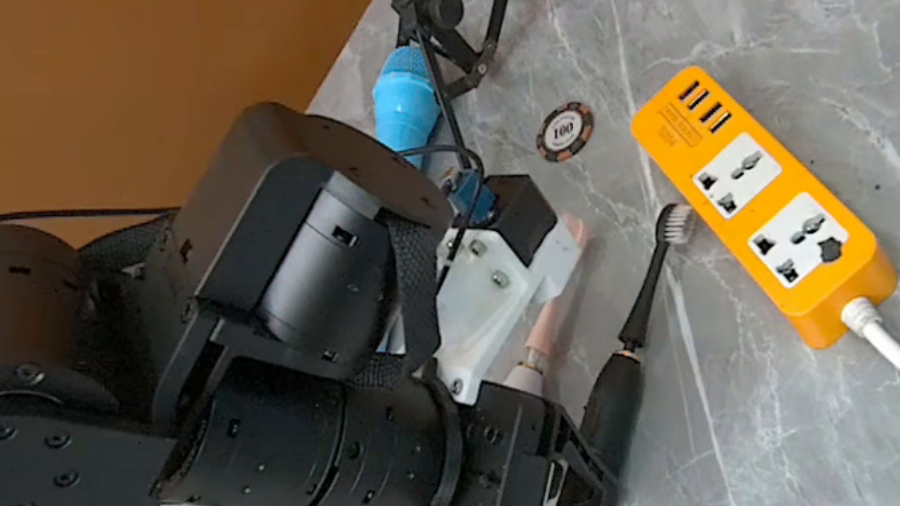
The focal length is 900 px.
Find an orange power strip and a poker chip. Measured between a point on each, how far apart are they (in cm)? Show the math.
Orange power strip: pixel (797, 238), depth: about 39.8 cm
Poker chip: pixel (565, 132), depth: about 55.8 cm
Offset in the image plane: about 11.6 cm
Depth offset = 55.8 - 39.8 = 16.0 cm
Straight-line distance = sqrt(offset in the image plane^2 + depth offset^2) = sqrt(11.6^2 + 16.0^2) = 19.8 cm
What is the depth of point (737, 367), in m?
0.422
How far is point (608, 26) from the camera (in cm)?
58.1
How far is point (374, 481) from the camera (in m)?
0.313
